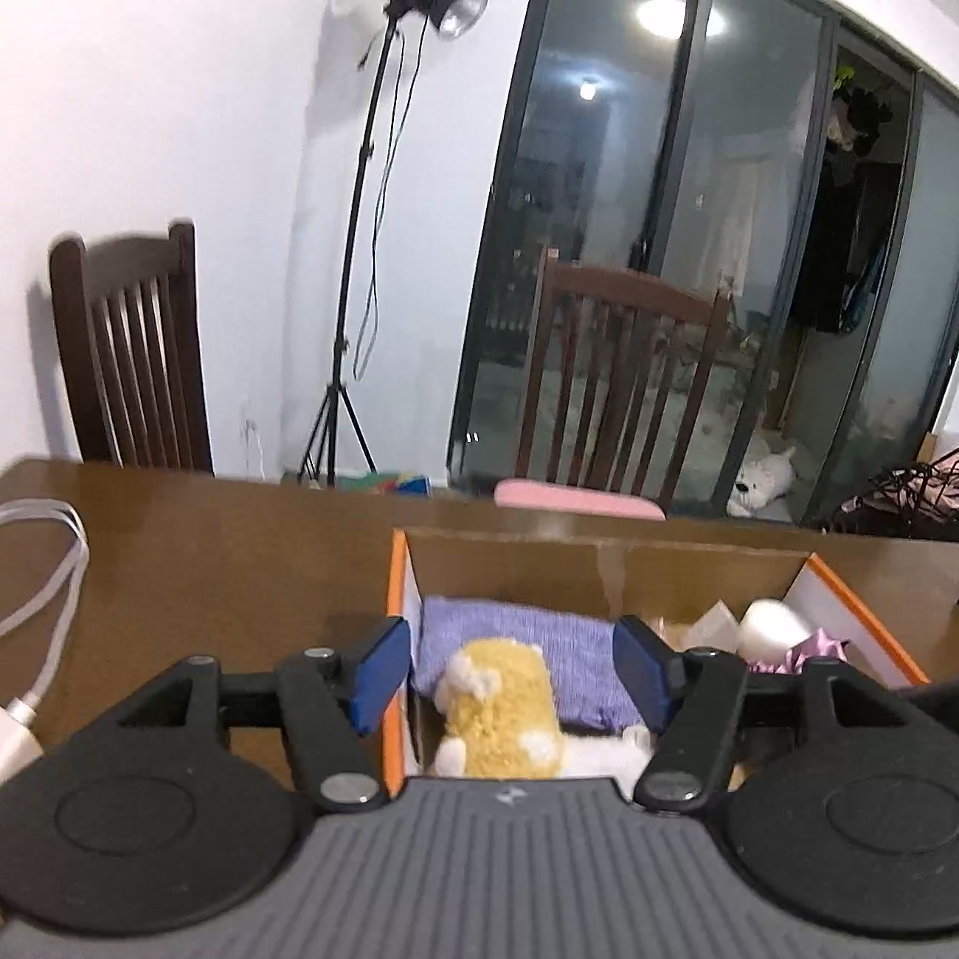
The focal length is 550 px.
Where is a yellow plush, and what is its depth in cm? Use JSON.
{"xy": [493, 694], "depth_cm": 24.4}
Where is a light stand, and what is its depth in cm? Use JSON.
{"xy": [456, 24], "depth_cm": 107.5}
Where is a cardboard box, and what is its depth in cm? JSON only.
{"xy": [591, 577], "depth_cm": 38.1}
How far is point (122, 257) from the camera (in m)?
0.537
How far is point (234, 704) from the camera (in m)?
0.085
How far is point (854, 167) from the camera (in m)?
2.096
